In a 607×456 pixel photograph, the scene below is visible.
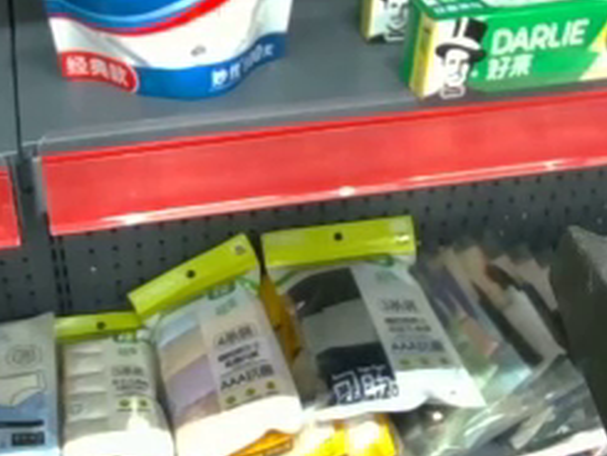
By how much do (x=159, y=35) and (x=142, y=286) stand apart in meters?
0.478

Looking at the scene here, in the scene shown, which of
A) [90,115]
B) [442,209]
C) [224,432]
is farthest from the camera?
[442,209]

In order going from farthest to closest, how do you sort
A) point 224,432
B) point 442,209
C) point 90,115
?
point 442,209 → point 224,432 → point 90,115

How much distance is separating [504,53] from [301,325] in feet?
1.291

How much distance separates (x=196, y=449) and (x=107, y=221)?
0.371 meters

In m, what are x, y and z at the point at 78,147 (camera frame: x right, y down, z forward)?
(-0.109, -0.039, 0.394)

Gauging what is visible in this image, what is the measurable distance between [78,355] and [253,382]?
180 millimetres

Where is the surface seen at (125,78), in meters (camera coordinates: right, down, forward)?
(-0.094, -0.079, 0.434)

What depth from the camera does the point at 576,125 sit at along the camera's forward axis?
47.9 centimetres

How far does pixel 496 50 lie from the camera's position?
44.6cm

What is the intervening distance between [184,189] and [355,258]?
450mm

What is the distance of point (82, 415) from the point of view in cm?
71.8

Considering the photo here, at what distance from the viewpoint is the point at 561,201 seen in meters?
0.980

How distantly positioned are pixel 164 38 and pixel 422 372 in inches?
16.92

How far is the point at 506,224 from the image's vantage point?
3.178 feet

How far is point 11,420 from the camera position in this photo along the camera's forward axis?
0.704 m

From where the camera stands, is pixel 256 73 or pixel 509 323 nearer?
pixel 256 73

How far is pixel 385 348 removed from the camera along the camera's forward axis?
75.1cm

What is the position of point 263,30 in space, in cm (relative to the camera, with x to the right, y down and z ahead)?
(-2.2, -10.4, 44.9)

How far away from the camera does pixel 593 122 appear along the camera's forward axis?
48.2 centimetres

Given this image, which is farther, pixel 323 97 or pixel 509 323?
pixel 509 323

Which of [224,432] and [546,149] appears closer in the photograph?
[546,149]

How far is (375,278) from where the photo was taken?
81.2cm
